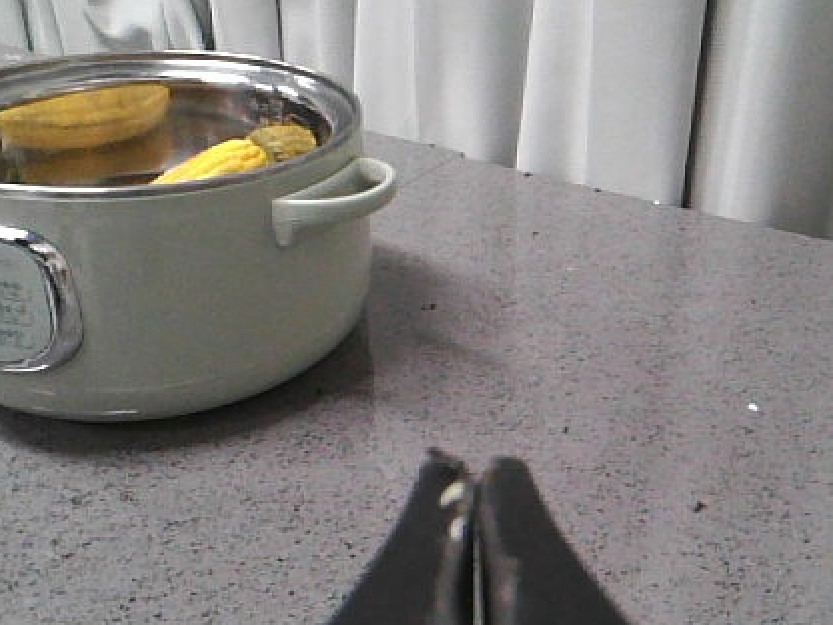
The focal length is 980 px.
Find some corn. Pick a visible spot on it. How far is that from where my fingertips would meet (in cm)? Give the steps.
Where the fingertips would meet: at (481, 526), depth: about 11.7 cm
Corn: at (235, 155), depth: about 58.8 cm
Forward = object depth - fingertip depth = 58.8 - 11.7 = 47.1 cm
Right of the fingertips: about -14.5 cm
Down from the fingertips: about -9.4 cm
Total distance = sqrt(forward^2 + right^2 + down^2) = sqrt(47.1^2 + (-14.5)^2 + (-9.4)^2) = 50.2 cm
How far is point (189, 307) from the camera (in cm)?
45.6
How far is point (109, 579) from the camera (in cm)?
40.5
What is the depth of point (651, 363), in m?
0.574
